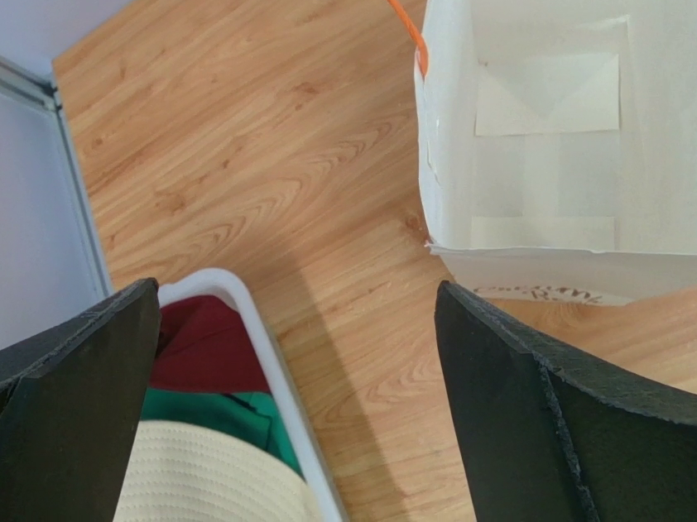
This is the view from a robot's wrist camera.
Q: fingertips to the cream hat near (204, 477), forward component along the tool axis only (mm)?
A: Still 16 mm.
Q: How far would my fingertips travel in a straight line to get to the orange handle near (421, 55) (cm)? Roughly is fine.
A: 12 cm in a straight line.
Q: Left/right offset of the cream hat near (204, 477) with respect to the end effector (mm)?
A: 60 mm to the left.
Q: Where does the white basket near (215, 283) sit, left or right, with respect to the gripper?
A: Left!
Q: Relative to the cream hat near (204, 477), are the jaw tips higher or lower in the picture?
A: In the picture, the jaw tips appear higher than the cream hat near (204, 477).
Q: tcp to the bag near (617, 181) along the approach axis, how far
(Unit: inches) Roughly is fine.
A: Something like 9 in.
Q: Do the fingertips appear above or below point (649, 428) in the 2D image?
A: The fingertips appear above point (649, 428) in the 2D image.
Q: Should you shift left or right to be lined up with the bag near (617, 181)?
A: I'm going with right.
